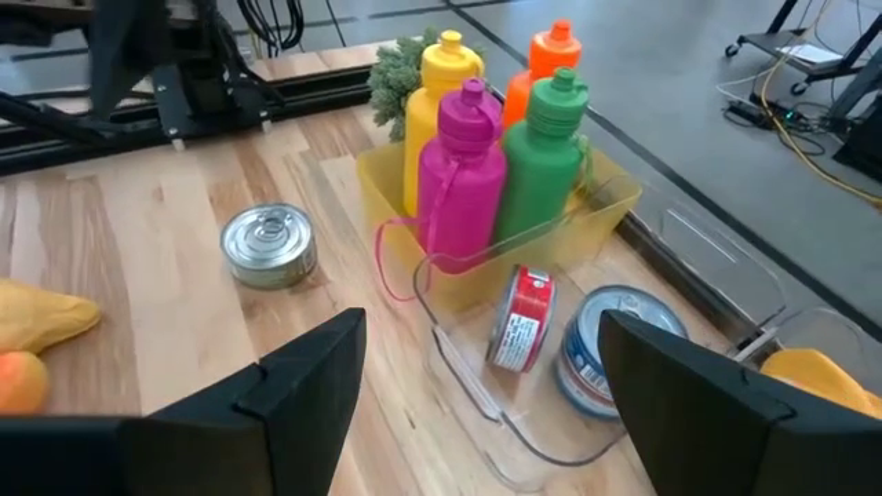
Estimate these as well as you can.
(1) What's the lateral misalignment of the tin can at column 268, row 236 relative to the jaws?
1: right 17.5 cm 2: left 17.5 cm
Solution: 2
(2) What's the camera's distance to the tin can at column 268, row 236?
1: 59.9 cm 2: 42.3 cm
Solution: 2
(3) Tell me how the hand must move, in its own frame, to be at the orange-yellow fruit at column 22, row 369.
1: right 30.4 cm, up 13.3 cm, forward 16.7 cm 2: right 30.4 cm, down 13.3 cm, forward 16.7 cm 3: left 30.4 cm, down 13.3 cm, forward 16.7 cm 4: left 30.4 cm, up 13.3 cm, forward 16.7 cm
Solution: 3
